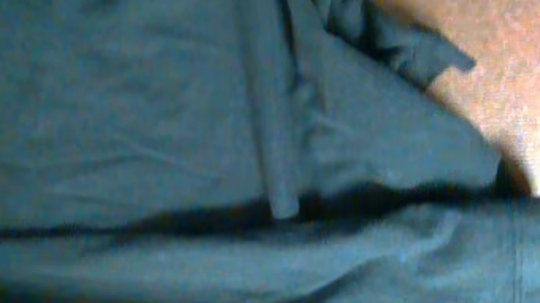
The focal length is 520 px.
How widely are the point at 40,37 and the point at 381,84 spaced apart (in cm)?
21.3

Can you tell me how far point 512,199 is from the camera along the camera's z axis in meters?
0.290

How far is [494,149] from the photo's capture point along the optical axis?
29.5 centimetres

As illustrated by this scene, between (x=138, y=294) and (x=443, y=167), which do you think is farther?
(x=138, y=294)

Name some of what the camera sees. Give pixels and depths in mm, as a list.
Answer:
- dark T-shirt (118,135): 322 mm

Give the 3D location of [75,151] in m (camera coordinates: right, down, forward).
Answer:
(-0.127, 0.000, 0.327)

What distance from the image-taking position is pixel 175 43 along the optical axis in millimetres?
309

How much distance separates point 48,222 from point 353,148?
0.205 metres

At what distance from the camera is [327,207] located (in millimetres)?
309

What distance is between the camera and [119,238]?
0.329 m

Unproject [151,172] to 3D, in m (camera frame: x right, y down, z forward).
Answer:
(-0.076, 0.013, 0.323)

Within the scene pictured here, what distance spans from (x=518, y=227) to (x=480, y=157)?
41mm

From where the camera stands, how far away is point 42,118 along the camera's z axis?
0.326 metres

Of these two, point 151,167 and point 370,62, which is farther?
point 151,167

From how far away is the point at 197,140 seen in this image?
1.039ft

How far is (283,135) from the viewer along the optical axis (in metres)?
0.309

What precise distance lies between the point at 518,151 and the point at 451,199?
4.5cm

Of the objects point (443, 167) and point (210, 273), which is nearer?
point (443, 167)
